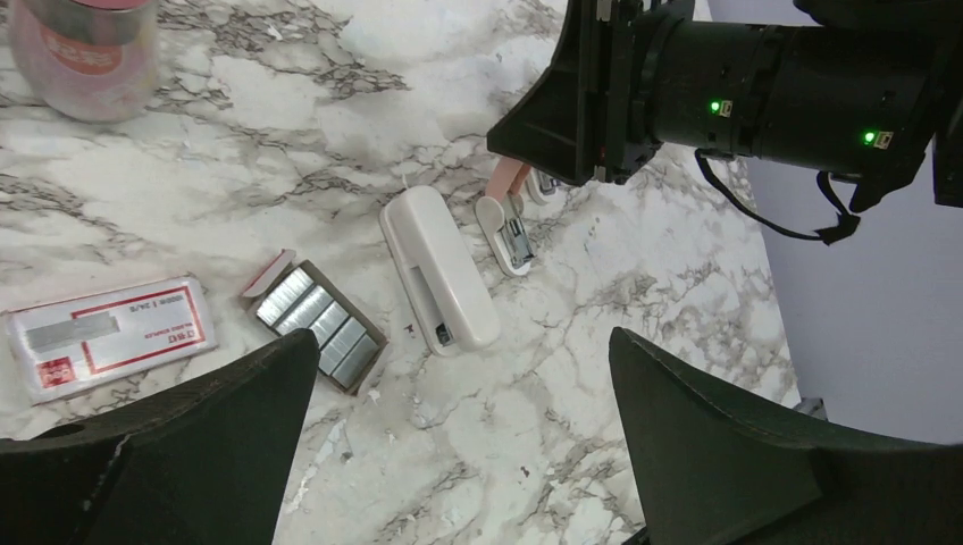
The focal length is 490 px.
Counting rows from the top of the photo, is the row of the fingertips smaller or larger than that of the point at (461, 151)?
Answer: larger
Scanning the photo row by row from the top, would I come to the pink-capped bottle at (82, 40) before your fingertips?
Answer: yes
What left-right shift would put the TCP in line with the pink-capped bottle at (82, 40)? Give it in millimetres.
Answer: left: 134
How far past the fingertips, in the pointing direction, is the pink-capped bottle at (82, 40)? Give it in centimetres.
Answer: 9.4
